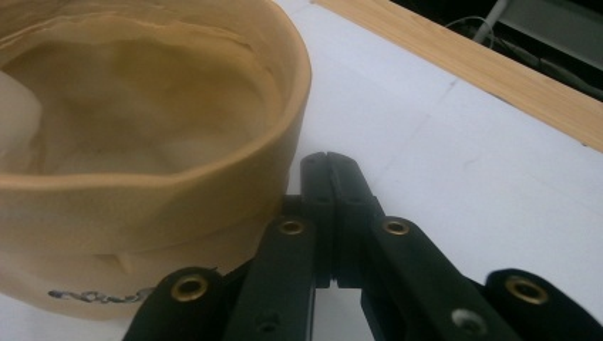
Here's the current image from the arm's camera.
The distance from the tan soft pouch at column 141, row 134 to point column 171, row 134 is 1.3 cm.
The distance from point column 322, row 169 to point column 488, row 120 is 13.5 cm.
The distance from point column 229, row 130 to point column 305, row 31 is 10.7 cm.
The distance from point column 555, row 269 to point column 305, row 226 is 12.5 cm.
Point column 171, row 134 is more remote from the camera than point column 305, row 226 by 7.3 cm.
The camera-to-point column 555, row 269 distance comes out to 12.9 cm.
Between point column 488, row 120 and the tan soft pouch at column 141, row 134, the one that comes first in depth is the tan soft pouch at column 141, row 134.
